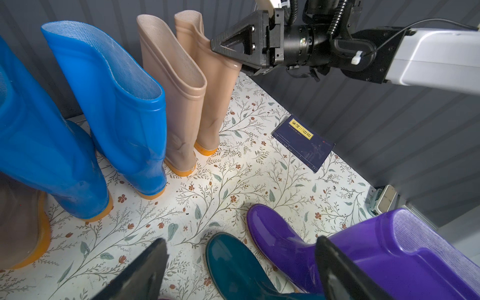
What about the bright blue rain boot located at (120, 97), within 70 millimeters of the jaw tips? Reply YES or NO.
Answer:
NO
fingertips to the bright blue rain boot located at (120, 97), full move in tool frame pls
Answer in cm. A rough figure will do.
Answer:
left 12 centimeters, up 5 centimeters, forward 12 centimeters
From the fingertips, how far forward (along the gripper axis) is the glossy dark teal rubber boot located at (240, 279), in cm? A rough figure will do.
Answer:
10 centimeters
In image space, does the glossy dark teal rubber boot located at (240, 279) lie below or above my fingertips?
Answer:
below
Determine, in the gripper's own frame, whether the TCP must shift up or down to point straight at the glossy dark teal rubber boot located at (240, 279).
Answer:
down
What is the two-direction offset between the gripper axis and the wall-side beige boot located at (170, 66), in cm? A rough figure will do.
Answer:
left 9 centimeters, up 8 centimeters
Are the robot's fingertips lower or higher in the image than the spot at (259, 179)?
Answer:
lower
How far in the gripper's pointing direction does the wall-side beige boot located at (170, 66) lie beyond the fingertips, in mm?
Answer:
169 millimeters
